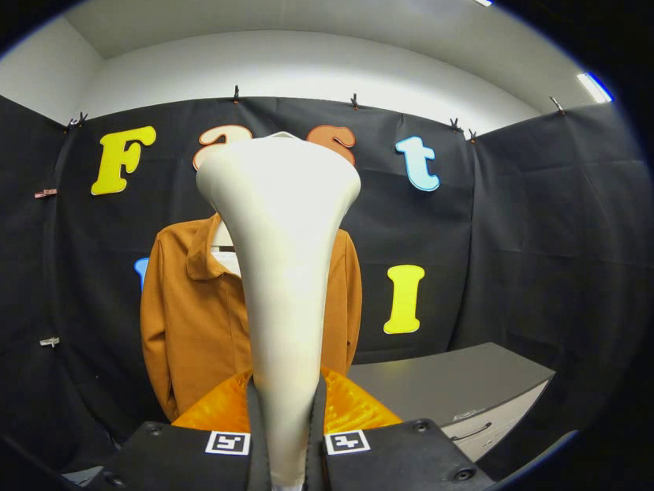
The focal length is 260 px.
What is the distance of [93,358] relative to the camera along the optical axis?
0.619 meters

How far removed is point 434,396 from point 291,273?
53.3cm

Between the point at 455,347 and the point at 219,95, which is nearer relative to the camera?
the point at 219,95

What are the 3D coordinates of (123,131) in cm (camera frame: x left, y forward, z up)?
(82.9, 73.4, 58.3)

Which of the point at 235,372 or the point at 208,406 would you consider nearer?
the point at 208,406

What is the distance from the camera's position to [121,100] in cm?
75.3

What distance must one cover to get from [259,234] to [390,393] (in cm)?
53.3

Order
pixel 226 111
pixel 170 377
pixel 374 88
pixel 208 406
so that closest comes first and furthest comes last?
pixel 208 406 < pixel 170 377 < pixel 226 111 < pixel 374 88

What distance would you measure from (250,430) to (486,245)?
4.095ft

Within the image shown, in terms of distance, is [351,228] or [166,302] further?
[351,228]

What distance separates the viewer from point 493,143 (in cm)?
101.0

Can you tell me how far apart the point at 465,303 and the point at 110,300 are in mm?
1516

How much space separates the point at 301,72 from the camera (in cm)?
96.7

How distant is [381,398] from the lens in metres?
0.439

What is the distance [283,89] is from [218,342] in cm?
113.6

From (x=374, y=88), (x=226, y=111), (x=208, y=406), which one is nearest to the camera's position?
(x=208, y=406)

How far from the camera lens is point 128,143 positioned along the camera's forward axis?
0.744 metres

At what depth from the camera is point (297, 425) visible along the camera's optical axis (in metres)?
0.094

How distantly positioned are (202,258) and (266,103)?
866 millimetres

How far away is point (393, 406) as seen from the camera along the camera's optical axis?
1.329ft

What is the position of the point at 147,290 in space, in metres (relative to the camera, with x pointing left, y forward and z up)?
(0.344, 0.404, -0.098)

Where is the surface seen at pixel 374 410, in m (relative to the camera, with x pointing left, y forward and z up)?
(-0.023, 0.085, -0.077)

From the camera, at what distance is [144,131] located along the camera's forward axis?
2.507 ft
